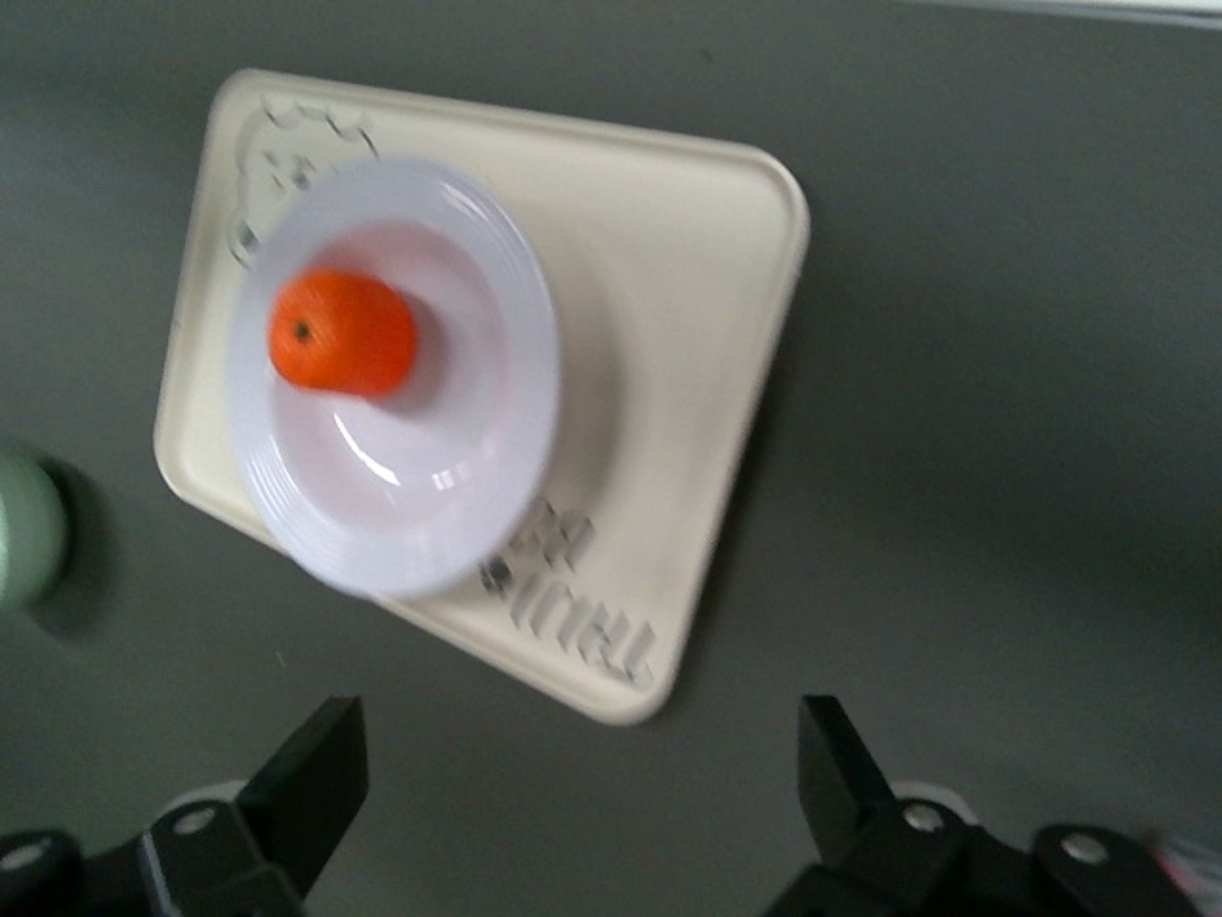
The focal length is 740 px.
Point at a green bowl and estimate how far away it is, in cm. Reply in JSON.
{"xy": [31, 507], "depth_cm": 51.1}
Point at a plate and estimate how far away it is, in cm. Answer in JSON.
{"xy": [388, 495], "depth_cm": 42.0}
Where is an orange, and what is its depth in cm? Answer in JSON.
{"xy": [340, 329], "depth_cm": 35.6}
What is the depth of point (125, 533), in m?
0.528
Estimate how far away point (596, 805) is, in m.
0.369
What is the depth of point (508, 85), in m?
0.382
